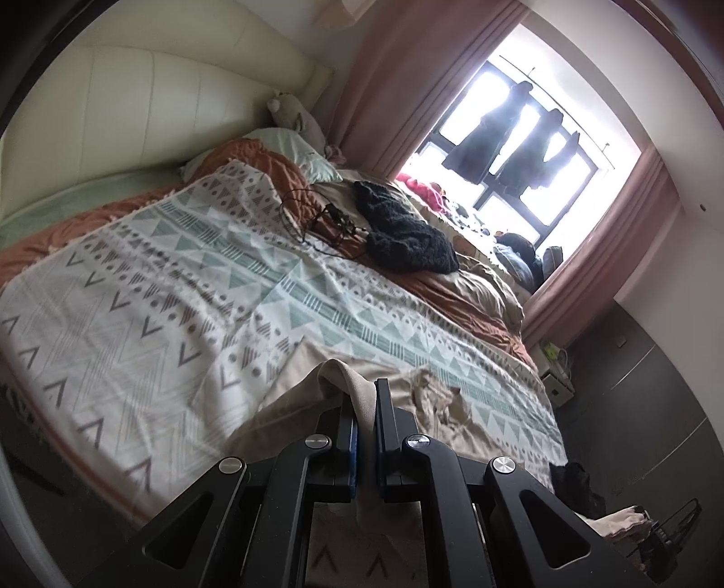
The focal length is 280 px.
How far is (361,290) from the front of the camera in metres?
0.836

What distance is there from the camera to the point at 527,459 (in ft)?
2.141

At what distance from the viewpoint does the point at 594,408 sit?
137.7 cm

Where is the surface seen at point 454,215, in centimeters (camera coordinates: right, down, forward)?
(71.1, -77.5, 199.3)

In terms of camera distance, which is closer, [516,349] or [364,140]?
[516,349]

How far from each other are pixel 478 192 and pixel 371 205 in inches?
68.05

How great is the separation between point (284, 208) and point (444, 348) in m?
0.680

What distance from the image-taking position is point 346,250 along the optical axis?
95.9 cm

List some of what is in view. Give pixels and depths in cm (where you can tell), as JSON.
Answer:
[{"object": "cream headboard", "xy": [158, 100]}, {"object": "patterned bedspread", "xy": [158, 289], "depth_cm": 40.4}, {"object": "dark knitted garment", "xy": [407, 234], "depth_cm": 111.5}, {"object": "beige garment", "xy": [434, 407], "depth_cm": 60.0}]

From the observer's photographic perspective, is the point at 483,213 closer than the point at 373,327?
No

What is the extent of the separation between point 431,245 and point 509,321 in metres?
0.646

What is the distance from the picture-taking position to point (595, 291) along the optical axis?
154.9 centimetres

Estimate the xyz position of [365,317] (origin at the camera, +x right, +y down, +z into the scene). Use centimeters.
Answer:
(0.6, 0.7, 73.9)

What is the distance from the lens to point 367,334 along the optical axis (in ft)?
2.263

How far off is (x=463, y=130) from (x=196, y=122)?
2.312 meters

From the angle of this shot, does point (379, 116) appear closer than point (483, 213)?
Yes

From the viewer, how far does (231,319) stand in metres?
0.471

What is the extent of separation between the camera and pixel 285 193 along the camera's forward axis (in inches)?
33.28
